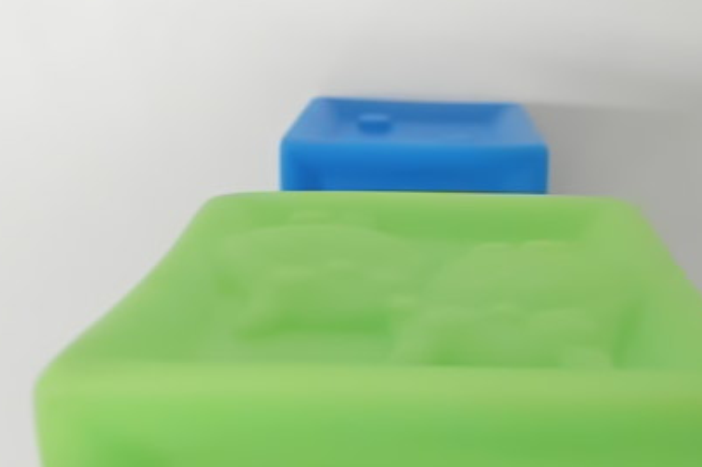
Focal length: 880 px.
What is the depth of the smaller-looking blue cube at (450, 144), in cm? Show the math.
Actual size ≈ 5.2 cm
Opposite edges: (282, 143), (546, 146)
Apparent size = √((546 - 282)² + (146 - 143)²) = 264 px
Distance = focal length · actual size / apparent size = 880 · 5.2 / 264 = 17.3 cm
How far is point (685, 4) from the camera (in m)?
0.215
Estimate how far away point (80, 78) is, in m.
0.221
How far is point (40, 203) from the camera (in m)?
0.230
